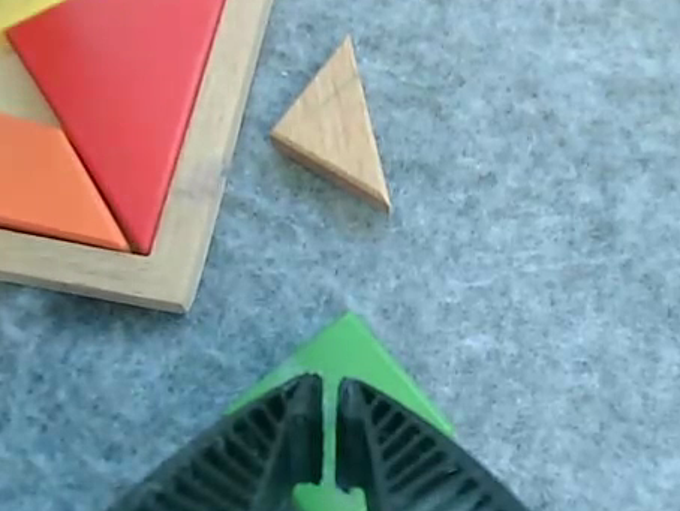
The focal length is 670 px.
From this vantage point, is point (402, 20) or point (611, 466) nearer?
point (611, 466)

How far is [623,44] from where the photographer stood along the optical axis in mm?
182

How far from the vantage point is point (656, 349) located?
15.6 cm

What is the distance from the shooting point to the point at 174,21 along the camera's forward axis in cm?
16.9

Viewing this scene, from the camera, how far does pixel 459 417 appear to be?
5.89 inches

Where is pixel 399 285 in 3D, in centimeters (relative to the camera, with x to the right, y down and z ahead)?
(1.4, 0.7, 15.9)

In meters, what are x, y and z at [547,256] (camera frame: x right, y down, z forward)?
(0.050, 0.000, 0.162)

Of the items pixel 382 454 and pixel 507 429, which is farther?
pixel 507 429

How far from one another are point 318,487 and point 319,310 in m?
0.040

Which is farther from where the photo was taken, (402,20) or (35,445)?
(402,20)

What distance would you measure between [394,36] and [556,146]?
0.169ft

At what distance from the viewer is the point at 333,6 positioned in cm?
18.4

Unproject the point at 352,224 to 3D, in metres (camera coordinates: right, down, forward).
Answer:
(0.003, -0.008, 0.164)

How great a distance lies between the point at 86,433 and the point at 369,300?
6.8 centimetres

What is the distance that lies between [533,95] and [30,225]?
0.414 feet

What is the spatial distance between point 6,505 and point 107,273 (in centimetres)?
5.2

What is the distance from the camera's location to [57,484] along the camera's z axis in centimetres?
14.3

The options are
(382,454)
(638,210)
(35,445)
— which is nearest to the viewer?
(382,454)

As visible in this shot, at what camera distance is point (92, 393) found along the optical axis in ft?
0.489

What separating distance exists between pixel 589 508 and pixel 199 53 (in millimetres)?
138

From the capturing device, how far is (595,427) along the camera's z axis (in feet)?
0.492

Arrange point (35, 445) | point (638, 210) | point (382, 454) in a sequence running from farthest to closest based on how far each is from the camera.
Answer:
1. point (638, 210)
2. point (35, 445)
3. point (382, 454)

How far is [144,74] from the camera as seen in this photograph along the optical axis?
0.536 feet
